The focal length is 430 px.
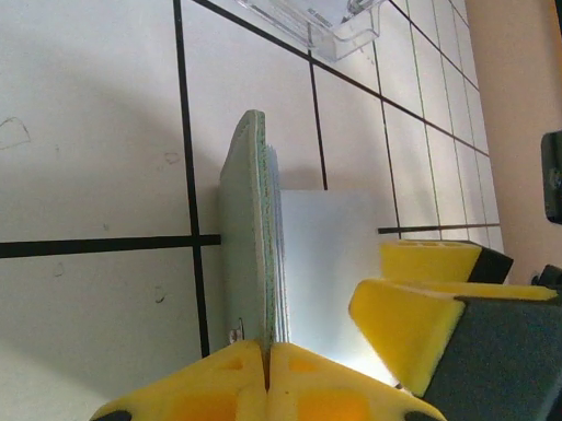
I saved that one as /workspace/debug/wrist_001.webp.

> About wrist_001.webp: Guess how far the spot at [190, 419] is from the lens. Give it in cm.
7.3 cm
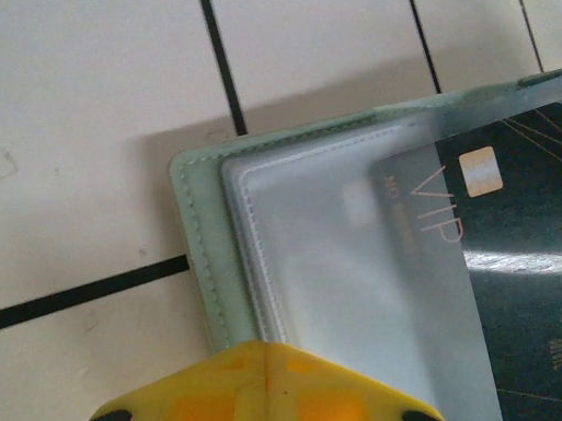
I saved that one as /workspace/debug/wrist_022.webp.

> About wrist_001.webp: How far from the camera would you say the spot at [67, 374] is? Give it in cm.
11.2 cm
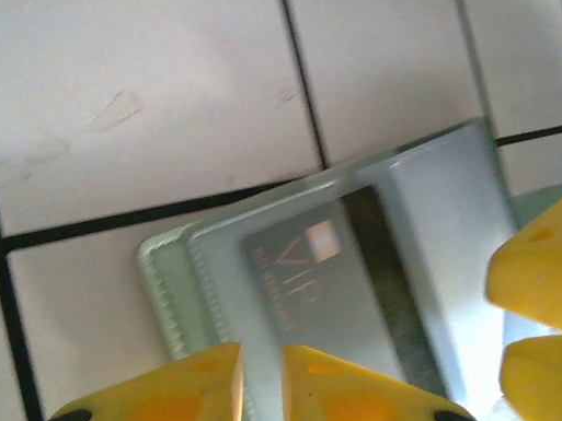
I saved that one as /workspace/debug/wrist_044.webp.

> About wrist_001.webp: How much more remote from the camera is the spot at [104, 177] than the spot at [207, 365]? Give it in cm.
5.0 cm
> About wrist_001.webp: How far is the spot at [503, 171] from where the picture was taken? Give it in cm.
67.3 cm
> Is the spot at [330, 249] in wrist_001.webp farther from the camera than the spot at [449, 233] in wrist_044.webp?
yes
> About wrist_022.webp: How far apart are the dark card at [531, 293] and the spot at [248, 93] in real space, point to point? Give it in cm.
9.2 cm
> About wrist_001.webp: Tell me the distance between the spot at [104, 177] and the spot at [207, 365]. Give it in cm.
7.5 cm
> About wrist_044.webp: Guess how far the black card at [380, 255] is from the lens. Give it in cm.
14.3 cm
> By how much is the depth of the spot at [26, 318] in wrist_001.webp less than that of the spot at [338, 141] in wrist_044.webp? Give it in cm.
4.8 cm
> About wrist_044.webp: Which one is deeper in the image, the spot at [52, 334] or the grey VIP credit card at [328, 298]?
the grey VIP credit card at [328, 298]
